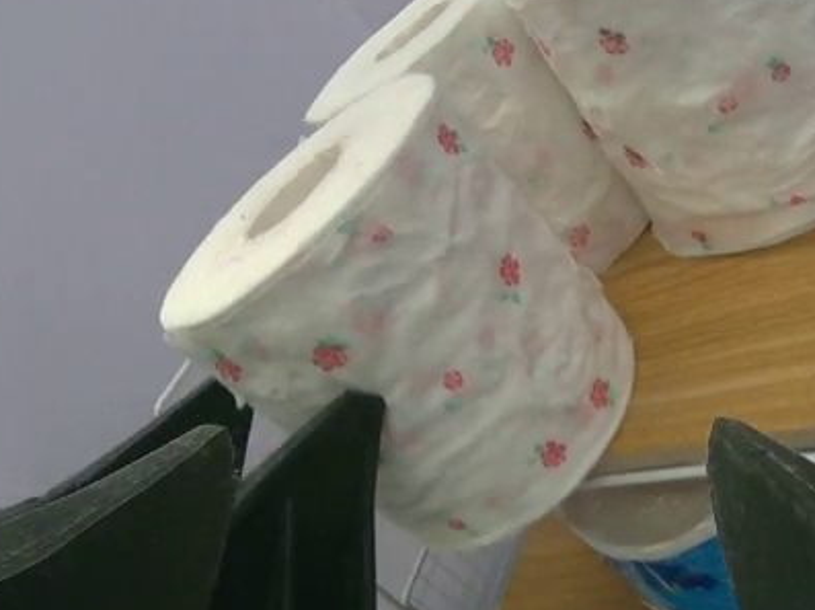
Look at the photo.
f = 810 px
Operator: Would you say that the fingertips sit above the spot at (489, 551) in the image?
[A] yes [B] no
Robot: [A]
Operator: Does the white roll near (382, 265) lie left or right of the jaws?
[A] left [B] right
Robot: [A]
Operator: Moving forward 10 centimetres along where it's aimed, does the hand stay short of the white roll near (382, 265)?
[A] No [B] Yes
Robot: [A]
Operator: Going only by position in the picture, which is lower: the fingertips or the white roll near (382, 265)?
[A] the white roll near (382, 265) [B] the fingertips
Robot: [B]
